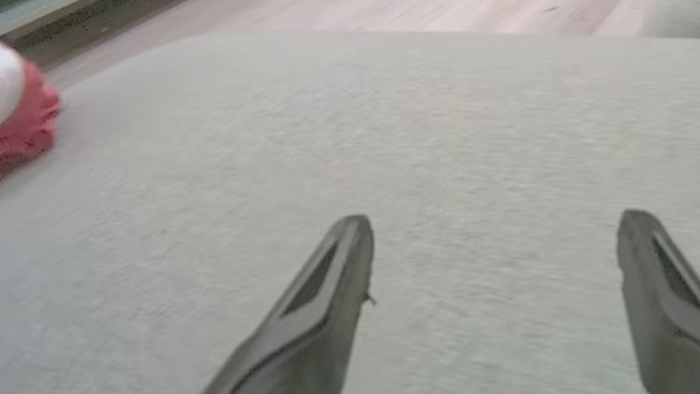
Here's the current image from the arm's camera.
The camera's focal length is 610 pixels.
Q: distance between the spot at pixel (x=175, y=234) and the spot at pixel (x=277, y=358)?
a) 8.9 inches
b) 23.6 inches
c) 38.4 inches
d) 14.5 inches
Answer:
a
Tell me the distance from the viewpoint to the spot at pixel (x=477, y=273).
a) 15.4 inches
b) 8.1 inches
Answer:
b
How far off is the spot at pixel (x=661, y=271) from whoever took this picture?
a) 6.7 inches
b) 13.8 inches
c) 3.3 inches
d) 1.6 inches
Answer:
c
